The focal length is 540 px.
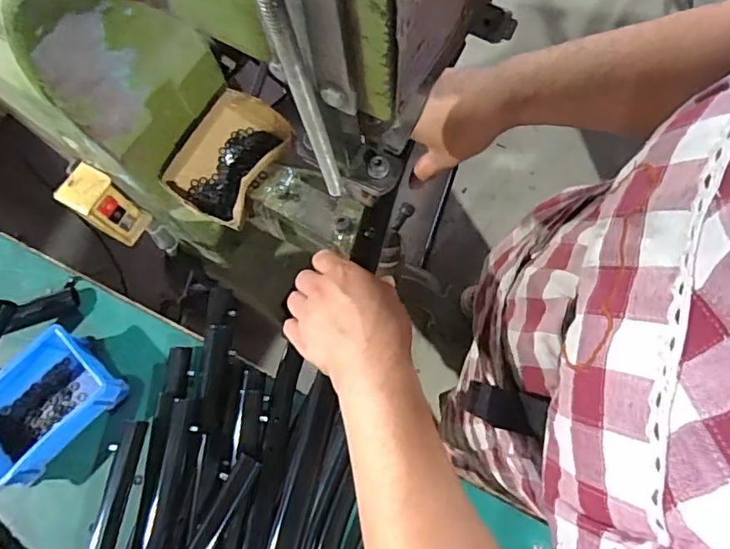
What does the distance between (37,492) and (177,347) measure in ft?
0.66

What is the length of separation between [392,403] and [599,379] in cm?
13.6

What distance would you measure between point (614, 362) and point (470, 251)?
1.36 meters

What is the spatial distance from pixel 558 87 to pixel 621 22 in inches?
65.84

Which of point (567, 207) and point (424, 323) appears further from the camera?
point (424, 323)

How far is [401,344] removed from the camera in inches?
14.66

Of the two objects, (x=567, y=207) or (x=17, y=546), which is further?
(x=17, y=546)

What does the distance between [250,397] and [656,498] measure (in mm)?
434

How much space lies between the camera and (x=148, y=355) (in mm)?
633

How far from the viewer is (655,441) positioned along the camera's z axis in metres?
0.21

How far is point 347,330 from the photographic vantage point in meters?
0.38

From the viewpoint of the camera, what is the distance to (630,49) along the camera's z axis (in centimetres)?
36.8

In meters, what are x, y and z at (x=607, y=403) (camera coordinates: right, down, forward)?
(0.107, 0.057, 0.237)

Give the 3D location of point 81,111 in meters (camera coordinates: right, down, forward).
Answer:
(-0.248, -0.143, 0.484)

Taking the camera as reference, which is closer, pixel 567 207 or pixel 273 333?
pixel 567 207

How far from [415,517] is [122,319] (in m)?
0.46

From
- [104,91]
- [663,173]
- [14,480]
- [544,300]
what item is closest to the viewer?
[663,173]

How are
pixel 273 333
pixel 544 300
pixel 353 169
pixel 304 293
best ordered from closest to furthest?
pixel 353 169 < pixel 544 300 < pixel 304 293 < pixel 273 333

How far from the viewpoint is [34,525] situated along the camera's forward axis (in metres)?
0.59

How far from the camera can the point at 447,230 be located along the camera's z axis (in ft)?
5.13

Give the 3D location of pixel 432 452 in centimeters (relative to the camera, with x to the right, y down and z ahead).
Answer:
(4.2, 10.7, 33.1)

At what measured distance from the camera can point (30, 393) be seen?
2.065 ft

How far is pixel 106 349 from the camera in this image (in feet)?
2.10
